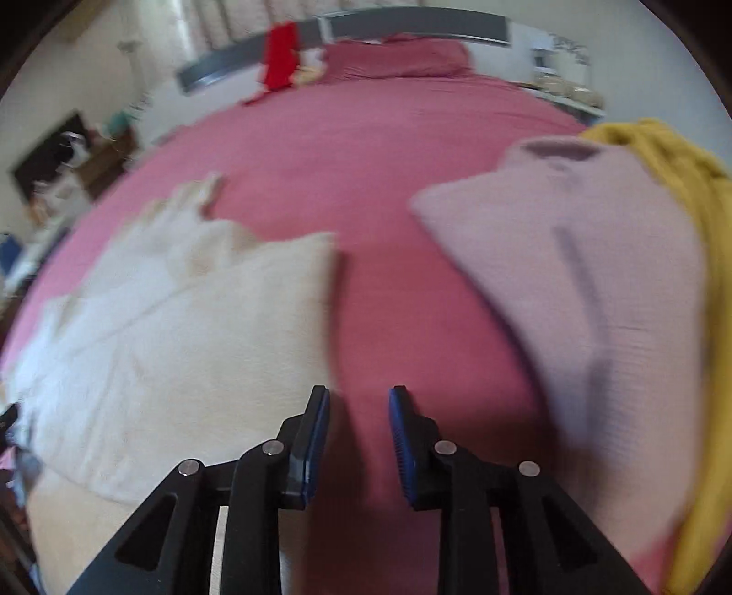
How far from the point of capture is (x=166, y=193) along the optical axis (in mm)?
389

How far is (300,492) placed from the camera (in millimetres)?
66

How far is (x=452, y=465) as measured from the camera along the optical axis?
0.234ft

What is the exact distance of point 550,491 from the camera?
0.057 m

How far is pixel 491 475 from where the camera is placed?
71mm

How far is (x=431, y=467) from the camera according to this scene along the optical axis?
0.250ft

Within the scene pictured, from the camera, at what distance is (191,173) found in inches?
16.50

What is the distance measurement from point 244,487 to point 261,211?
0.927 feet

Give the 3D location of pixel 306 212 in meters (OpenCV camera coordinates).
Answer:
(-0.053, -0.108, 0.261)

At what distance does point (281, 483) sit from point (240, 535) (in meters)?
0.024

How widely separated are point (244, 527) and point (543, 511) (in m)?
0.074

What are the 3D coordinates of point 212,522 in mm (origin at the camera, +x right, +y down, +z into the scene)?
(-43, 58, 59)

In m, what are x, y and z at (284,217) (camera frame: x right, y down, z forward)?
(-0.076, -0.105, 0.263)

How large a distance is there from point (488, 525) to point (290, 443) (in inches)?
2.56

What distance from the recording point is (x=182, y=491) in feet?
0.188

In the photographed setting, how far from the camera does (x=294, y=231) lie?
0.244 m
